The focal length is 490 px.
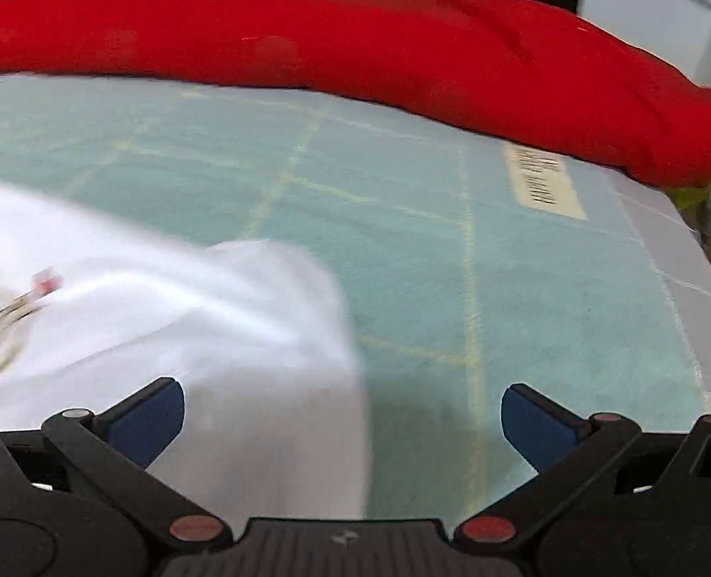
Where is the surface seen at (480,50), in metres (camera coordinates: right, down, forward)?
(0.144, -0.269, 0.507)

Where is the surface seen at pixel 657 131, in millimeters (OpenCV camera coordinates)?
(369, -187, 502)

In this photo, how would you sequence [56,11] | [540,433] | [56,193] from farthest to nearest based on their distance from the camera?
[56,11] → [56,193] → [540,433]

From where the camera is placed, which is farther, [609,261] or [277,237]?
[609,261]

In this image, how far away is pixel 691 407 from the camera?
279 mm

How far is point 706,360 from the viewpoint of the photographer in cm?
32.1

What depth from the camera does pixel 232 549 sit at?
0.175ft

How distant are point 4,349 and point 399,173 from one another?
13.30 inches

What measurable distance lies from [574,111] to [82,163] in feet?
1.681

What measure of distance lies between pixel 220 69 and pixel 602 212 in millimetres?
439

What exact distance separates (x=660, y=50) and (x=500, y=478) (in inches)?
92.41

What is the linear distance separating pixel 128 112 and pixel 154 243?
0.282m

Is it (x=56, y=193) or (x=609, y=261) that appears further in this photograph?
(x=609, y=261)

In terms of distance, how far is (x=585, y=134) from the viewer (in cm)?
51.8

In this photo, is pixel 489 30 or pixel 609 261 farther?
pixel 489 30

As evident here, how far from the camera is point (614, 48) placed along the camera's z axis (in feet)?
1.757

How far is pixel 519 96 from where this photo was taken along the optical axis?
506 mm

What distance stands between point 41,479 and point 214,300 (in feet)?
0.535

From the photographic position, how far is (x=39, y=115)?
0.421m

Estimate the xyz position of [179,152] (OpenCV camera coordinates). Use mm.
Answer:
(-151, -116, 396)

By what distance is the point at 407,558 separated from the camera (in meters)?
0.053

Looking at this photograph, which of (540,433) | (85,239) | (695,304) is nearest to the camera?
(540,433)

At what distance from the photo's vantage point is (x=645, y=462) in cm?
7.8
